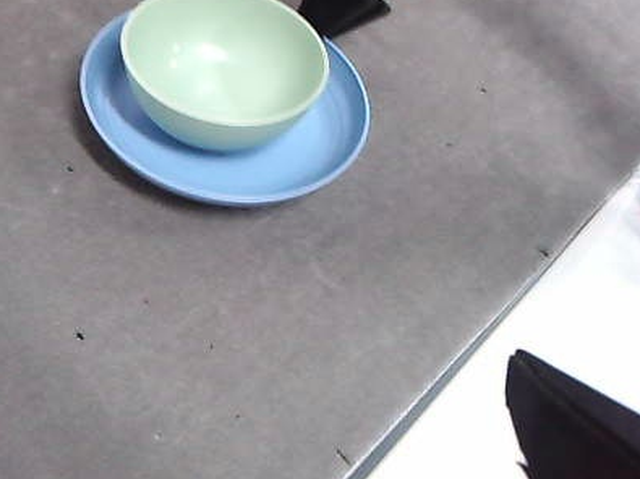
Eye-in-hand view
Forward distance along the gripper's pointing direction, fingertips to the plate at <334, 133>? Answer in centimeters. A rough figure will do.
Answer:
41 centimeters more.
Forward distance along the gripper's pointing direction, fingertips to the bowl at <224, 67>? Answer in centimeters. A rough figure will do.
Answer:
44 centimeters more.
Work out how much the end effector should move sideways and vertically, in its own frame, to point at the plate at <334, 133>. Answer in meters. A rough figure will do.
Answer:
The in-plane displacement from the gripper axis to the plate at <334, 133> amounts to 0.07 meters to the right and 0.07 meters down.
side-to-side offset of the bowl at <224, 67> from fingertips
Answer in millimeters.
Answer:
Best guess: 13 millimeters to the left.
